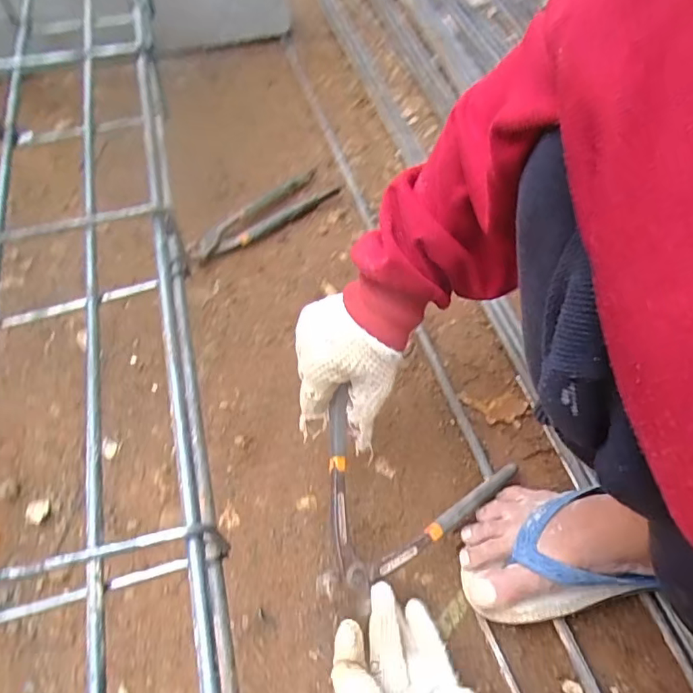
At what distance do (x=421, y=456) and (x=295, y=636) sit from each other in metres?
0.19

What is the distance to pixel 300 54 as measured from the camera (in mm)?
878

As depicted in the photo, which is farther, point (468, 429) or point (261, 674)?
point (468, 429)

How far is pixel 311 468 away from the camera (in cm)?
51.6

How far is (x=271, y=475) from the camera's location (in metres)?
0.51

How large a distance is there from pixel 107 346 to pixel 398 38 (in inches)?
28.46

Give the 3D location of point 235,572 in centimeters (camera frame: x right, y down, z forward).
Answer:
(-9.7, 19.8, 45.9)

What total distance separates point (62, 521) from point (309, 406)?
26.6 centimetres

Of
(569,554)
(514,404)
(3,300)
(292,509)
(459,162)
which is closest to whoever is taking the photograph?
(459,162)

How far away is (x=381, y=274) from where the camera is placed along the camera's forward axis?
14.95 inches

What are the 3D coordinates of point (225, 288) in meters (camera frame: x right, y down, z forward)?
(-0.146, -0.069, 0.633)

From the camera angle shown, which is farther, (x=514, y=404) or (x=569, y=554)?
(x=514, y=404)

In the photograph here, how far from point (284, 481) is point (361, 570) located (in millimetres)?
140

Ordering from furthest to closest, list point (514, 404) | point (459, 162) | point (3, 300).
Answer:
point (3, 300) > point (514, 404) > point (459, 162)

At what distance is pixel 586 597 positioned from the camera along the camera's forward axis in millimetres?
427

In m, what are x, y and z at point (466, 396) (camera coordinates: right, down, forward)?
(0.126, 0.053, 0.556)

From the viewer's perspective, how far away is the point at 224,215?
0.75 metres

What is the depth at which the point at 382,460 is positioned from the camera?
0.52 meters

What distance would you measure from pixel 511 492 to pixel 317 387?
21.3 centimetres

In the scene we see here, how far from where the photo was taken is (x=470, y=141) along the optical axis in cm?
33.4

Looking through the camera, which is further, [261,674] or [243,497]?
[243,497]

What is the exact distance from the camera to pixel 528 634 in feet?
1.43

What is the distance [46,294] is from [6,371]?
110mm
